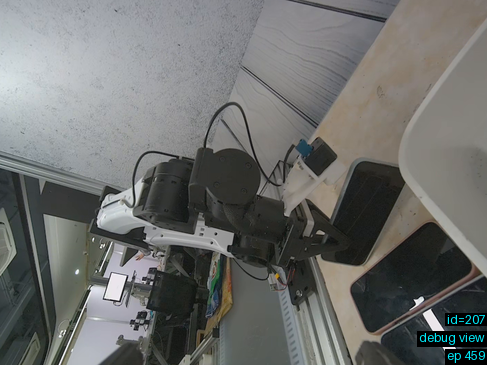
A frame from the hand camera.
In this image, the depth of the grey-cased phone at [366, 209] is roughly 30cm.
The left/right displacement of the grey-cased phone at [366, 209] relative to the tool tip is 15cm right.
